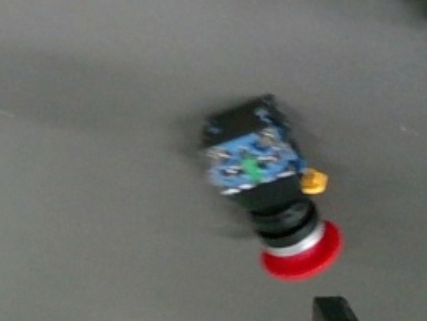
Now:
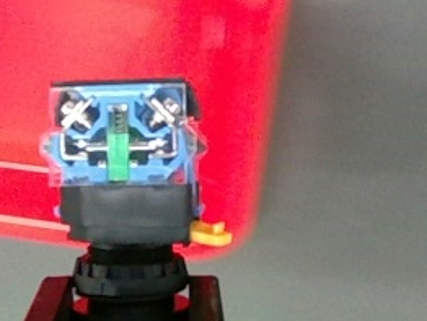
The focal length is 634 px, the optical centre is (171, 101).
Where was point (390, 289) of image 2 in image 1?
out of view
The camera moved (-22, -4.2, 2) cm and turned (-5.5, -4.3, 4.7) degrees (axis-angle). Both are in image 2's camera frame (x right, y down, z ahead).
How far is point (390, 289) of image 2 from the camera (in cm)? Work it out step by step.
In image 1: out of view, so can't triangulate
Depth by eye: about 35.5 cm
